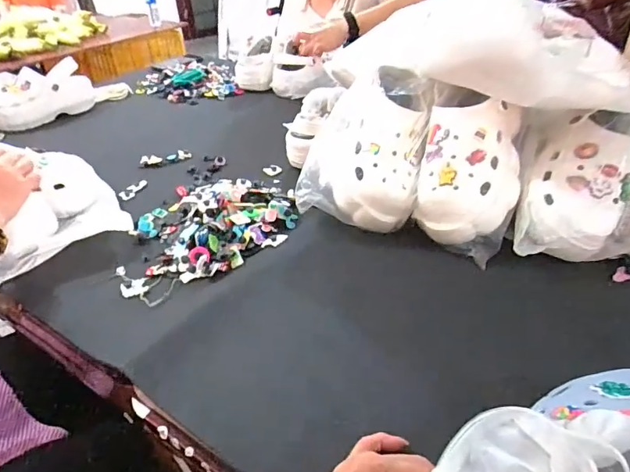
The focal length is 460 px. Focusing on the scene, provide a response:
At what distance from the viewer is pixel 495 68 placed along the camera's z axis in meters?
0.57

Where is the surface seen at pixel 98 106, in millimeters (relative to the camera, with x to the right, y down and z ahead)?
(-573, -343, 1222)

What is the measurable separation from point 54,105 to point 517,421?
1.22 m

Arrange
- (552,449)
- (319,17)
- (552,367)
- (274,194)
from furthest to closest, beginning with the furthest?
(319,17)
(274,194)
(552,367)
(552,449)

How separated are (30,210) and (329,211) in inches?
17.65

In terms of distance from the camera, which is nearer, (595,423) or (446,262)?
(595,423)

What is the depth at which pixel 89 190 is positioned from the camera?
2.526 feet

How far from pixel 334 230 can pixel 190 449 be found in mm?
367

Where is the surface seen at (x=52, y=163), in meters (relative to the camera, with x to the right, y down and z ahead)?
(-0.416, -0.115, 0.731)

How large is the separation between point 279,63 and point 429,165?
2.391 ft

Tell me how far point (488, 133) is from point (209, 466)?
1.730 ft

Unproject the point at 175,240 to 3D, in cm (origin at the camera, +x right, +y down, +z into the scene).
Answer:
(-20.2, 0.6, 66.8)

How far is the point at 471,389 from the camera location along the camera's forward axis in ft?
1.98

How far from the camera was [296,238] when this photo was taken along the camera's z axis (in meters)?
0.68

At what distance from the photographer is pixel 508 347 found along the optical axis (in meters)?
0.61

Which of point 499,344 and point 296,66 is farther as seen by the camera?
point 296,66

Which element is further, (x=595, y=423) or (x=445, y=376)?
(x=445, y=376)

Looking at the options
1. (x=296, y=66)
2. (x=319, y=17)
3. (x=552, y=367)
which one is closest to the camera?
(x=552, y=367)

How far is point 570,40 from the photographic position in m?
0.57

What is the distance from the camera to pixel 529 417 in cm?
28.8

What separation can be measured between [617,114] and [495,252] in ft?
0.77

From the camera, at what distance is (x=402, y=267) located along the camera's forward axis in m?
0.68

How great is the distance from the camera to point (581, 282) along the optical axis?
2.004 ft
